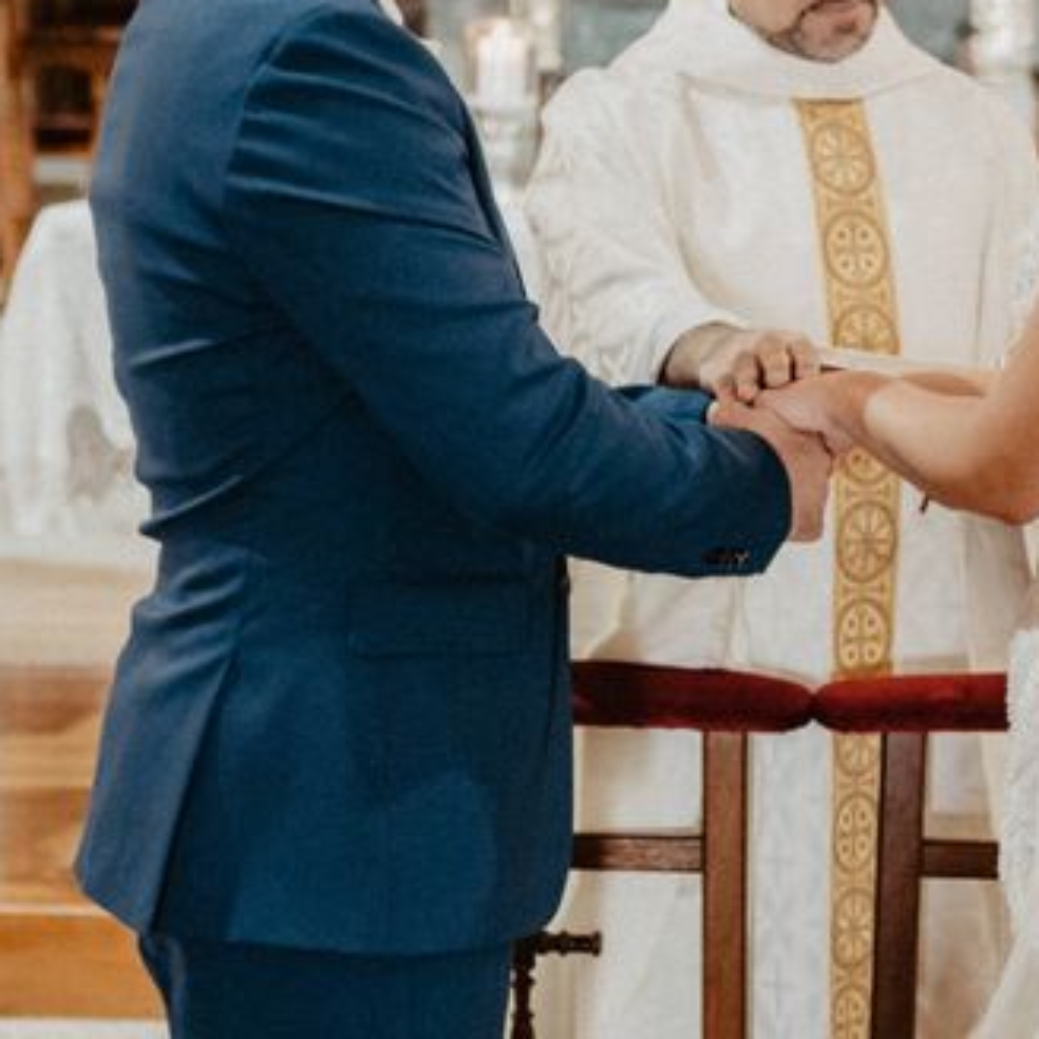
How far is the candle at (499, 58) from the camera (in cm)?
524.6
